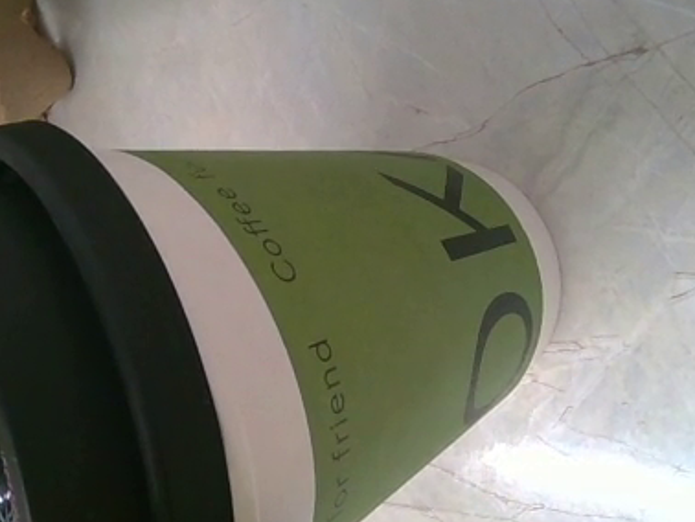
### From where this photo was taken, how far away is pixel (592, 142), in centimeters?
16.1

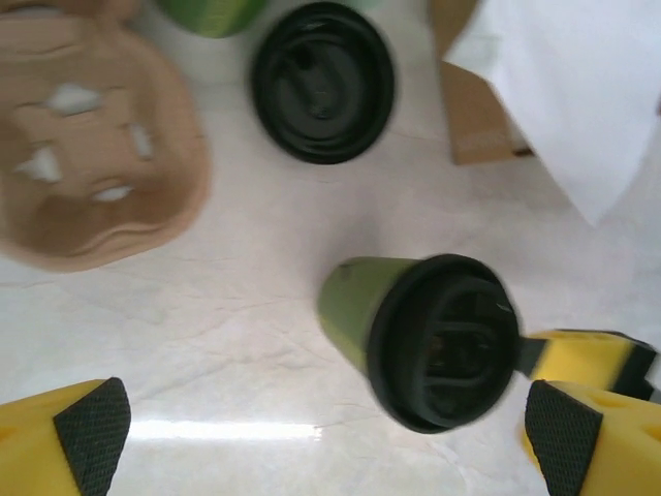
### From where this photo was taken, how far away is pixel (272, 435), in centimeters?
28.5

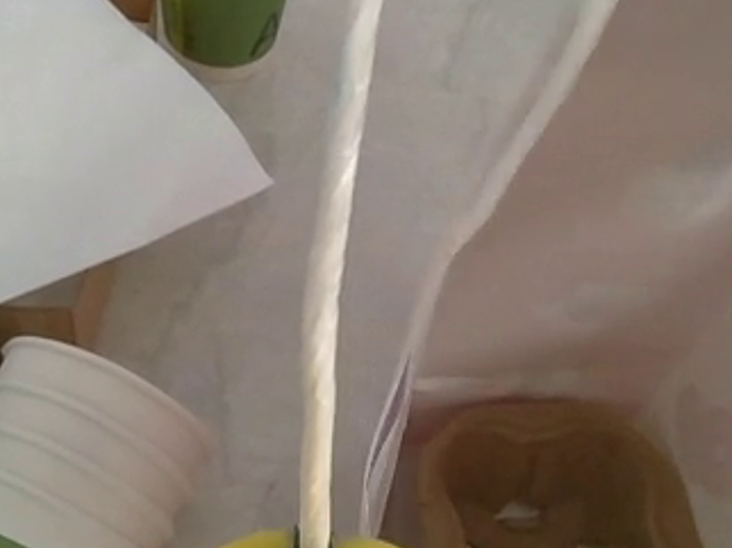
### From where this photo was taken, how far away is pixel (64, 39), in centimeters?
43.6

